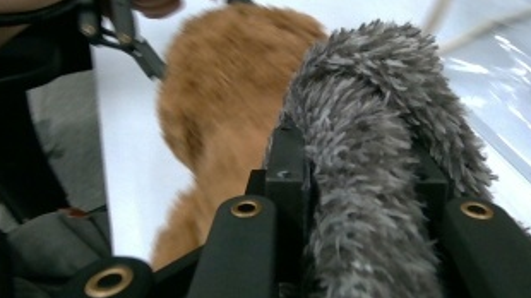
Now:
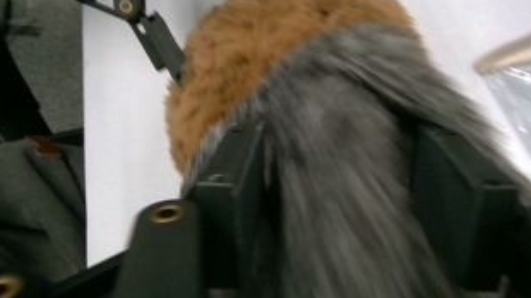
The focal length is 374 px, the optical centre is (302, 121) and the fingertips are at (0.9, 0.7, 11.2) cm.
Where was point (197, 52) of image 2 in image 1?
[174, 61]
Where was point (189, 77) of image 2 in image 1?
[171, 77]
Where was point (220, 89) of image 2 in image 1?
[195, 83]
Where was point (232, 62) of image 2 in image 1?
[200, 63]
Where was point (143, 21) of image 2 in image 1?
[137, 47]
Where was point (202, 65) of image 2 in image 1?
[179, 68]
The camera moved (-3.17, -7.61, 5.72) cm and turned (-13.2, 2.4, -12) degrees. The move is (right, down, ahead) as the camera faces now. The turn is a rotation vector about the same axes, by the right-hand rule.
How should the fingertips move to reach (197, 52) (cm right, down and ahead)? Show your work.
In image 1: (174, 61)
Lens distortion: small
With the camera's turn undone = (174, 61) rotated by (13.2, -2.4, 12) degrees = (172, -64)
Parallax in y = -64 − 52 = -116 px
Pixels from centre = -64 − 121 = -185 px
Depth = (focal length × move down − pixels from centre × move ahead) / parallax = (374 × (-7.61) − (-185) × 5.72) / (-116) = (-2846.14 − (-1058.2)) / (-116) = -1787.94 / (-116) = 15.4 cm
Right of the camera = (x − centre x) × depth / focal length = (197 − 302) × 15.4 / 374 = -4.3 cm
Down from the camera = (y − centre y) × depth / focal length = (52 − 121) × 15.4 / 374 = -2.8 cm
Offset = (right, down, depth) − fingertips = (-4.3, -2.8, 15.4) − (0.9, 0.7, 11.2) = (-5.2, -3.5, 4.2) cm
Between the fingers? no
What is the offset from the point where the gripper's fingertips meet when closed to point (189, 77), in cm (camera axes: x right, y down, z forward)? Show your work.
In image 1: (171, 77)
Lens distortion: small
With the camera's turn undone = (171, 77) rotated by (13.2, -2.4, 12) degrees = (166, -46)
Parallax in y = -46 − 77 = -123 px
Pixels from centre = -46 − 121 = -167 px
Depth = (focal length × move down − pixels from centre × move ahead) / parallax = (374 × (-7.61) − (-167) × 5.72) / (-123) = (-2846.14 − (-955.24)) / (-123) = -1890.9 / (-123) = 15.4 cm
Right of the camera = (x − centre x) × depth / focal length = (189 − 302) × 15.4 / 374 = -4.7 cm
Down from the camera = (y − centre y) × depth / focal length = (77 − 121) × 15.4 / 374 = -1.8 cm
Offset = (right, down, depth) − fingertips = (-4.7, -1.8, 15.4) − (0.9, 0.7, 11.2) = (-5.6, -2.5, 4.2) cm
Between the fingers? no
